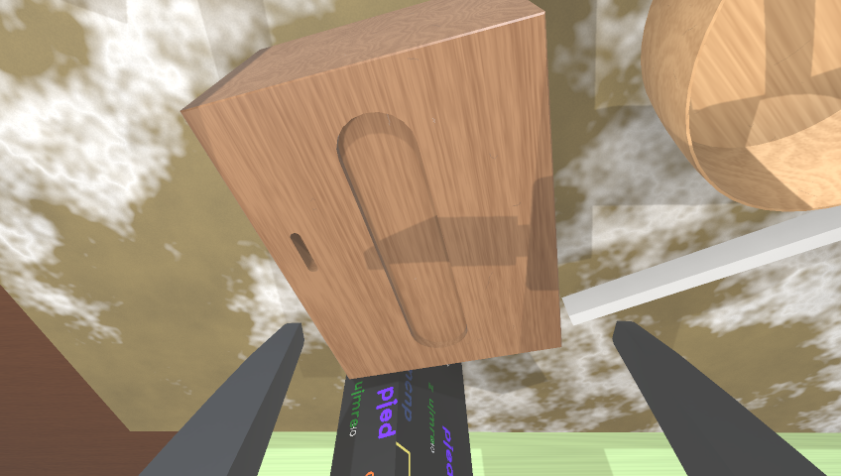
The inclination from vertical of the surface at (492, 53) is 90 degrees.
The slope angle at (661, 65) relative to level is 82 degrees.
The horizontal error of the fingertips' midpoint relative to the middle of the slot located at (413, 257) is 0.014 metres.
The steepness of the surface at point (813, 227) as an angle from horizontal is 90 degrees.
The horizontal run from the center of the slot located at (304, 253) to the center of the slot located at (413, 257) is 0.042 metres.
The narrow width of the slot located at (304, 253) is 0.004 metres.
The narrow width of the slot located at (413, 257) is 0.026 metres.
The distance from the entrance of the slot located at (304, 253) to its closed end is 0.006 metres.
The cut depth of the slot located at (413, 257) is 0.004 metres.
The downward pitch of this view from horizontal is 52 degrees.
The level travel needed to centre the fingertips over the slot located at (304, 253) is 0.057 metres.
